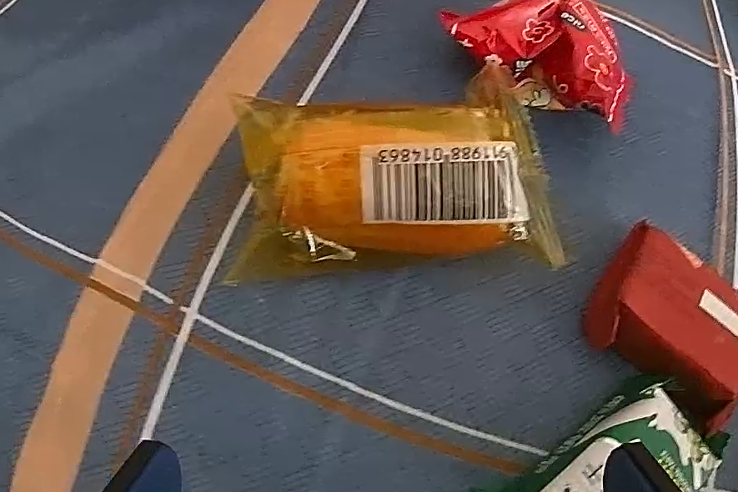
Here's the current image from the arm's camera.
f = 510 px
Left/right direction to push the small red packet to the barcode: left.
The white strip is placed, relative to the barcode, to the right in this shot.
The way the white strip must go, vertically in the frame, to land at the barcode is up.
Toward the small red packet, the barcode must move in the image in this vertical direction: up.
